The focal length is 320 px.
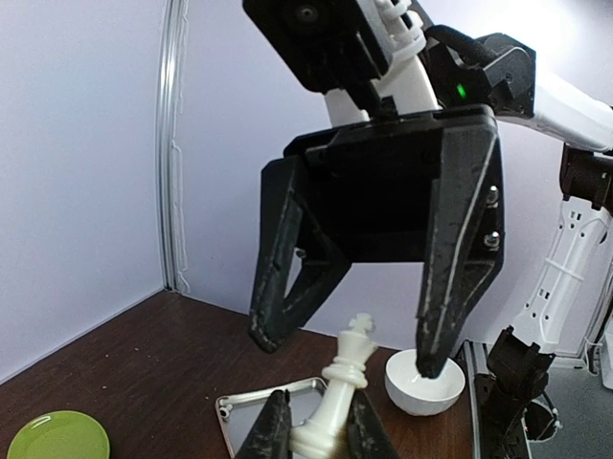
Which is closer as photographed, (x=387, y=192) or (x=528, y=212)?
(x=387, y=192)

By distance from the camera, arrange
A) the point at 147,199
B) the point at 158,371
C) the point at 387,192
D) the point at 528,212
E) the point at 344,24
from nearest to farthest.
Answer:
the point at 344,24
the point at 387,192
the point at 158,371
the point at 528,212
the point at 147,199

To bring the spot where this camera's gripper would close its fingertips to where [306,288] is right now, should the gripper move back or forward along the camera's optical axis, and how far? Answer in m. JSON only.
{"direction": "forward", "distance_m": 0.042}

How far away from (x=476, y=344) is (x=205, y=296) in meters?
0.652

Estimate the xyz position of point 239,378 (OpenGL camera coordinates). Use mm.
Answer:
(-120, -222, -474)

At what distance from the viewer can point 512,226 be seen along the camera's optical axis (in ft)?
1.738

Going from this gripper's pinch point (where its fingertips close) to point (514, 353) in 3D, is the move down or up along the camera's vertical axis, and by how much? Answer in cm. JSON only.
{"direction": "down", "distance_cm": 9.2}

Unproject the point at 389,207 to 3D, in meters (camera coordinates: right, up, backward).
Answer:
(0.033, 0.014, -0.141)

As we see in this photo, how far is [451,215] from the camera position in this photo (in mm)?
90

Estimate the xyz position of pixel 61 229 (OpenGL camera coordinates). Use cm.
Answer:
(-47.7, 1.8, -48.0)

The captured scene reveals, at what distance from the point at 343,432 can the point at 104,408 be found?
1.524 feet

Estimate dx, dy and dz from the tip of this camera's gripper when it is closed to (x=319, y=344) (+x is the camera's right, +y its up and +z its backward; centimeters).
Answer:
(0.7, -14.5, -49.2)

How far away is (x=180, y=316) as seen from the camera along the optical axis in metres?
0.630

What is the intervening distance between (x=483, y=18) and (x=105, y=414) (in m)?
0.892

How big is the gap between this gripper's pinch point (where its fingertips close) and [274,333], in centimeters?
2.8

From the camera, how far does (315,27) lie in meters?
0.089

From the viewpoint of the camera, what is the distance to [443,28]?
0.550 feet

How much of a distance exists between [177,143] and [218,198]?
0.176m

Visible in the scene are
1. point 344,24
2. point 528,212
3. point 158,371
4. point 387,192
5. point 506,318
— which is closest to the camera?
point 344,24

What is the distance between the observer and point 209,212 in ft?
2.355

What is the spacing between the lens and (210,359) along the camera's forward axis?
514mm

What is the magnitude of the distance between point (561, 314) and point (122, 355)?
676mm

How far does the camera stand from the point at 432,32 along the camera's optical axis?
16.9cm

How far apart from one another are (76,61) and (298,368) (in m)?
0.700

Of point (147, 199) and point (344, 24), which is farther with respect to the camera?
point (147, 199)

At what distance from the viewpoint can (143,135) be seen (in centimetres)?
64.5
